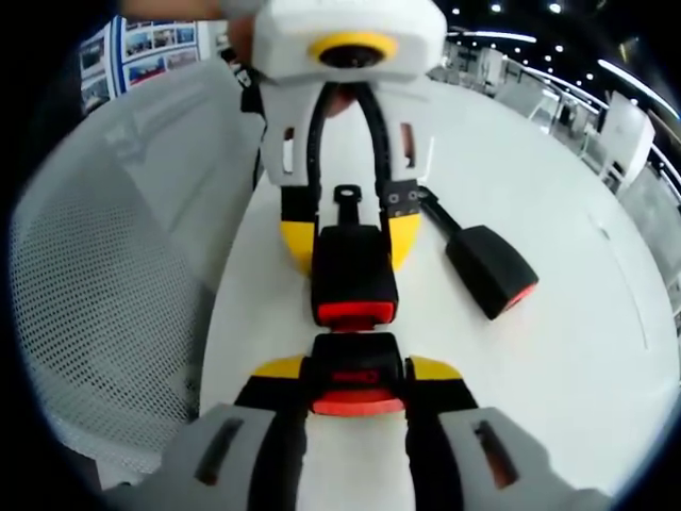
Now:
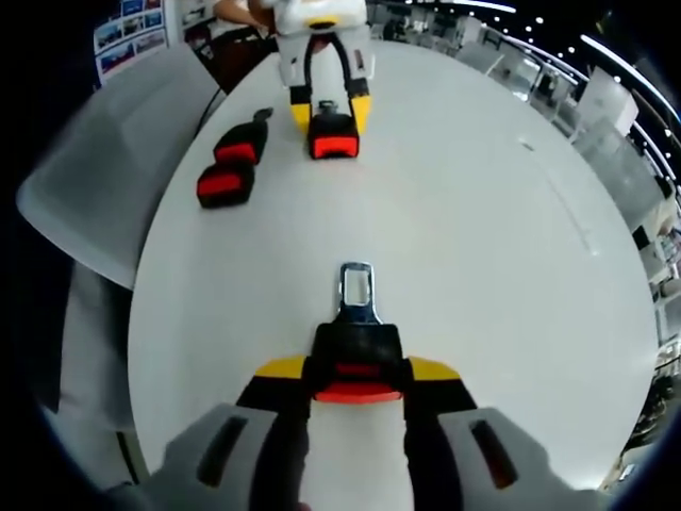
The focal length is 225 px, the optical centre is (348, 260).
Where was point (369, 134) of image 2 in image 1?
hidden
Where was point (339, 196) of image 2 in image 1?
[499, 381]
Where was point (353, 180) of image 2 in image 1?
[508, 350]
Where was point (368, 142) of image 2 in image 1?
hidden
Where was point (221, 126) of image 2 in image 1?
hidden
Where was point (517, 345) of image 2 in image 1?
out of view
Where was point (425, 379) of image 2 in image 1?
on the gripper
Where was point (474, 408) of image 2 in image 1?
on the gripper
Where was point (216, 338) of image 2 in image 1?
out of view
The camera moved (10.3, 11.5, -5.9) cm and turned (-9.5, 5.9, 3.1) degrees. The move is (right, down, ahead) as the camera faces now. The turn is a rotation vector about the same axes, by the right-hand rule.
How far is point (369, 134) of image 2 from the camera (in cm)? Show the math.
In image 1: hidden, so can't triangulate
Depth by eye ≈ 25.0 cm
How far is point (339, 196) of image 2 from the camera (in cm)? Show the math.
In image 1: (499, 381)
Lens distortion: too large to triangulate
Depth by eye ≈ 19.5 cm
